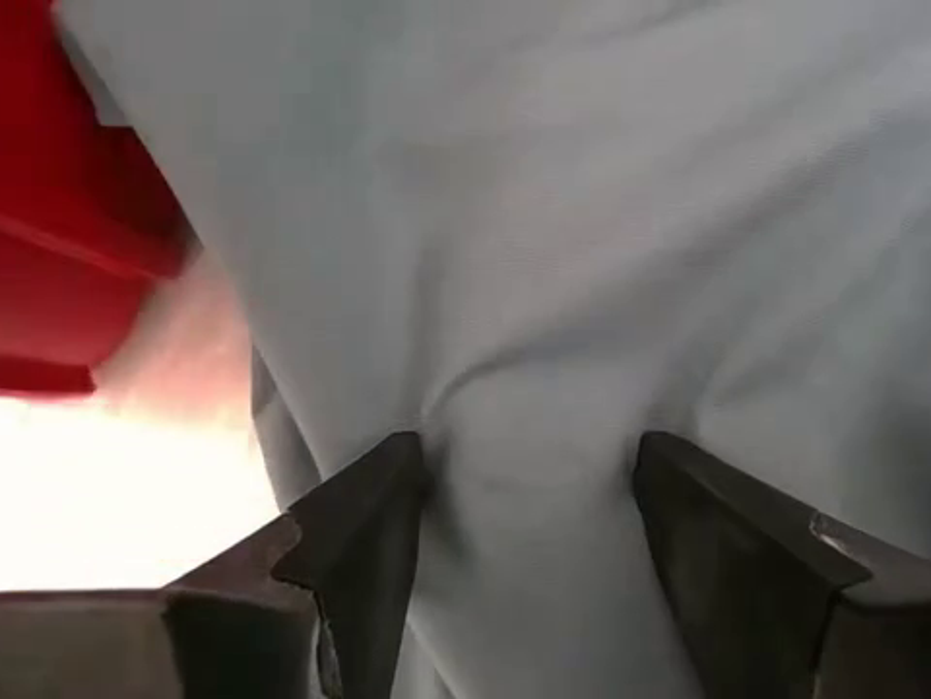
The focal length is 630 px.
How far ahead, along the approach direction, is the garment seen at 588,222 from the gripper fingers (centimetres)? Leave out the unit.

2.1

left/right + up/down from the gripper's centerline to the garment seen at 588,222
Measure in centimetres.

1.2 to the right; 3.9 up

